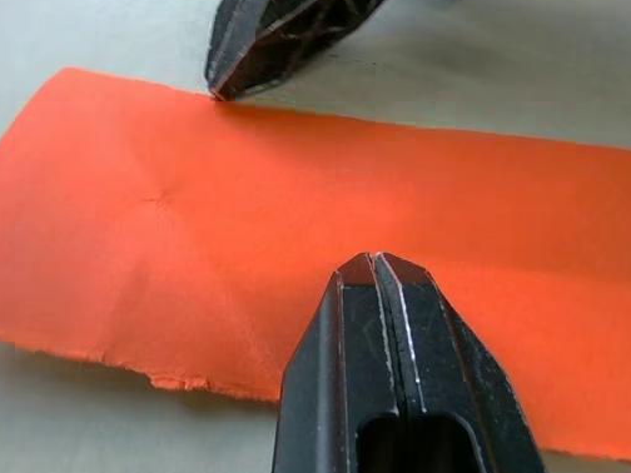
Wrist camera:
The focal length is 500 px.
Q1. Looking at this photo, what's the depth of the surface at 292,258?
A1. 9.9 cm.

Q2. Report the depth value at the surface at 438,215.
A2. 10.7 cm.

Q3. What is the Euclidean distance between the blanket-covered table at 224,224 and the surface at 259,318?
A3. This image doesn't seem to have a blanket-covered table in it.

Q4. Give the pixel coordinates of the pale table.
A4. 46,443

